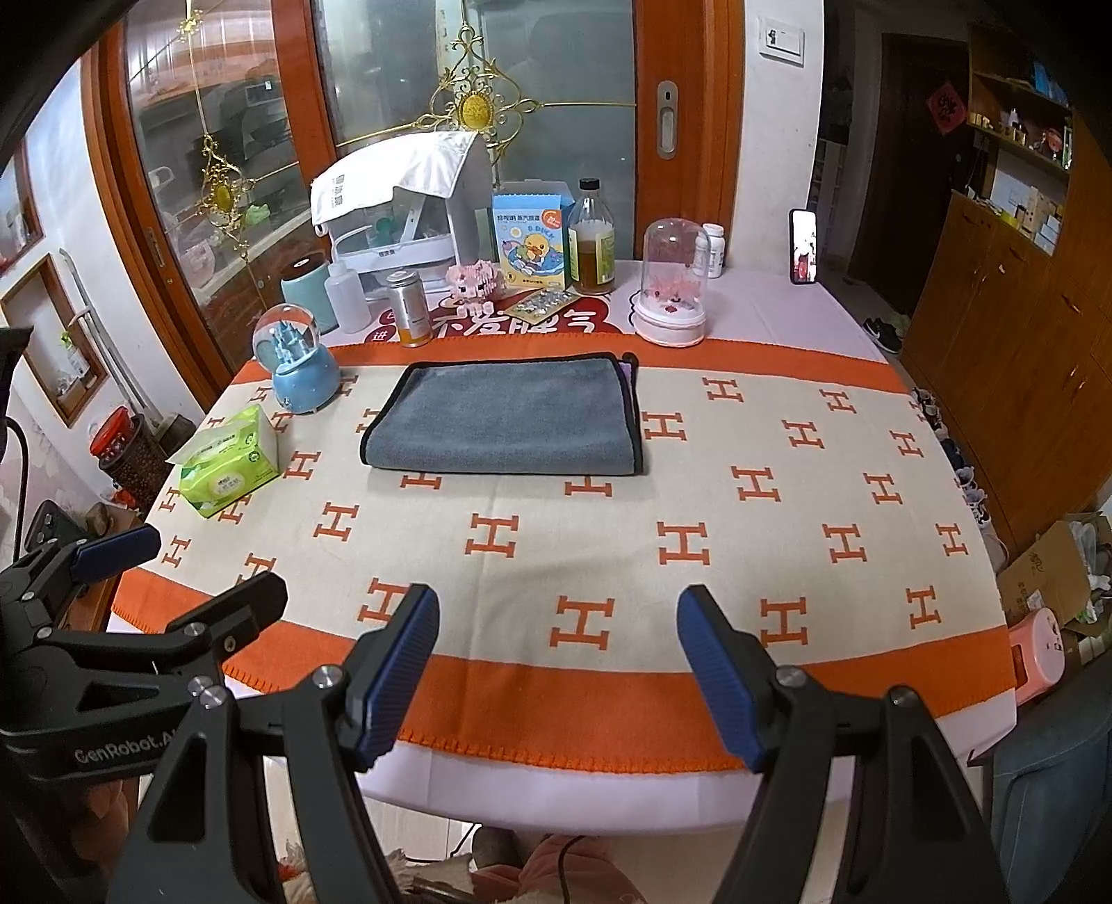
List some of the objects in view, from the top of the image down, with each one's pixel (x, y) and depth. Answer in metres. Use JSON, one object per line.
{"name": "blue cardboard box", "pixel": [531, 218], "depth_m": 0.596}
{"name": "smartphone", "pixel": [803, 222], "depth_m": 0.633}
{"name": "brown liquid bottle", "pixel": [591, 225], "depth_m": 0.578}
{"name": "white plastic bottle", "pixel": [715, 232], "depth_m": 0.655}
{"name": "silver can", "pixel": [405, 288], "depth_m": 0.531}
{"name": "white plastic bottle", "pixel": [343, 288], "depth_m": 0.594}
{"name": "pink figurine", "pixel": [474, 288], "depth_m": 0.614}
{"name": "blue snow globe", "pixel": [306, 375], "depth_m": 0.485}
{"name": "gray folded towel", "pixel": [577, 415], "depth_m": 0.461}
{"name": "green tissue pack", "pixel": [223, 463], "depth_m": 0.392}

